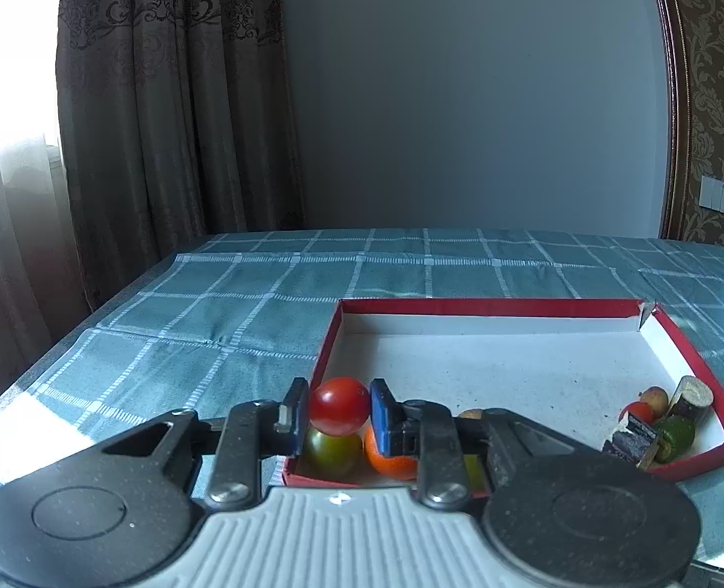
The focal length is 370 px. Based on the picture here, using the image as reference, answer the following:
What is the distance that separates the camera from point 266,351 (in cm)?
31.8

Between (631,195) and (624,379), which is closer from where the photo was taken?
(624,379)

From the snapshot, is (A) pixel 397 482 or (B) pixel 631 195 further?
(B) pixel 631 195

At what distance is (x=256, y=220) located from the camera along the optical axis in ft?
3.752

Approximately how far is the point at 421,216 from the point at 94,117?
999mm

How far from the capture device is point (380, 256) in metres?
0.492

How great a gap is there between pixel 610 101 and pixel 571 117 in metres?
0.145

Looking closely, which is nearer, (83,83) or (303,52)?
(83,83)

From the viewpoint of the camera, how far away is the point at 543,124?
92.1 centimetres

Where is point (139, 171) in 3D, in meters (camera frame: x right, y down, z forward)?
(-0.498, -0.279, 0.696)

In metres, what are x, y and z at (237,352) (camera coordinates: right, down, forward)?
(-0.110, 0.052, 0.315)

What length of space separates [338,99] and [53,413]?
117.6cm

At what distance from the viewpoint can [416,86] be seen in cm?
101.2

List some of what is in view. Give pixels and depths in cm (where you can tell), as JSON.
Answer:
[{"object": "orange", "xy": [391, 461]}, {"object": "red cherry tomato", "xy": [339, 406], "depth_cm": 13.2}, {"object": "red tray", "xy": [489, 307], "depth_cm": 31.8}, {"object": "green tomato", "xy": [333, 451], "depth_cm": 18.8}]

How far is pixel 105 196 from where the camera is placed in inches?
26.74

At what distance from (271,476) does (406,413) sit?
139 mm

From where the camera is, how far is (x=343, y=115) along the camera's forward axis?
113.2 cm

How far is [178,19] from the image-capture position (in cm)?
66.7
